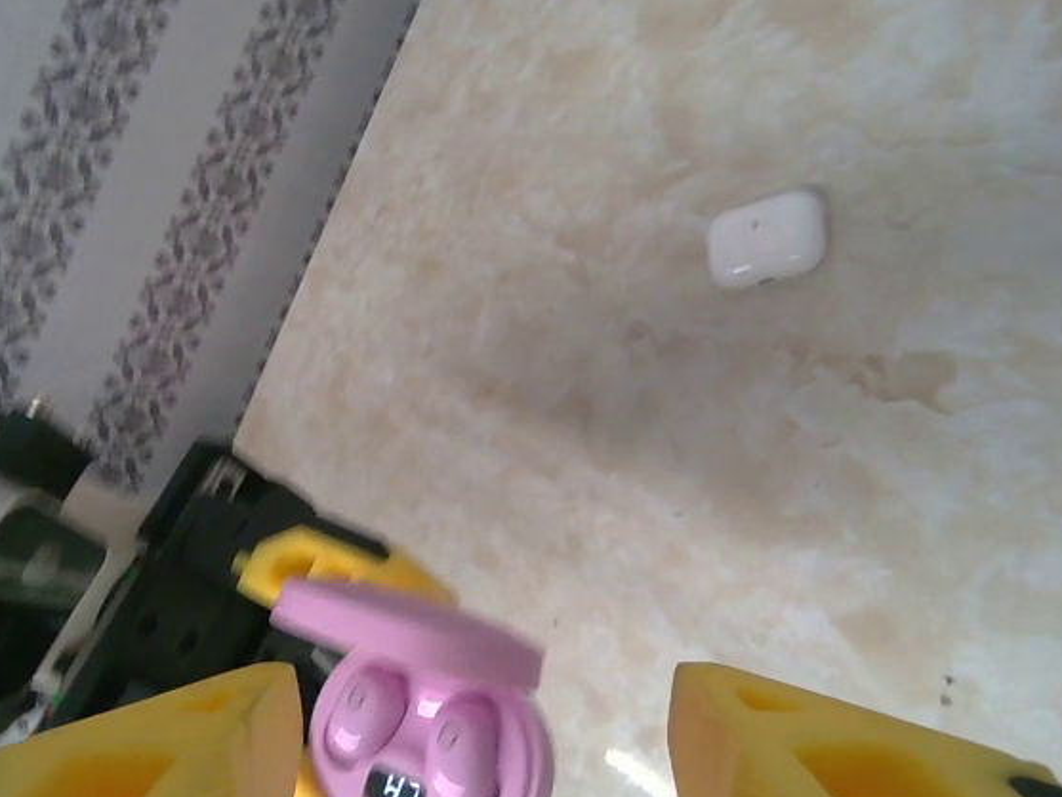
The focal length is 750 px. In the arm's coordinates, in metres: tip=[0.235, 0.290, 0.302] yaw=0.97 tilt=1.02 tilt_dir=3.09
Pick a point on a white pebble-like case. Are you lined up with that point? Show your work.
White pebble-like case: at (771, 237)
Spot straight below the gripper: (946, 699)
Error right in the picture ≈ -0.031 m
Error up in the picture ≈ 0.220 m
Picture right, in the arm's axes = (cos(yaw), sin(yaw)) = (cos(0.97), sin(0.97)) = (0.565, 0.825)
Picture up, in the arm's axes = (-sin(yaw), cos(yaw)) = (-0.825, 0.565)
Move = error right × picture right + error up × picture up = -0.031 × (0.565, 0.825) + 0.220 × (-0.825, 0.565) = (-0.199, 0.099) m
Target = tip + move = (0.235, 0.290) + (-0.199, 0.099) = (0.036, 0.389) m
Distance to move = √((-0.199)² + 0.099²) = 0.222 m
Lined up (within 0.02 m)? 0.222 ≥ 0.02, so no
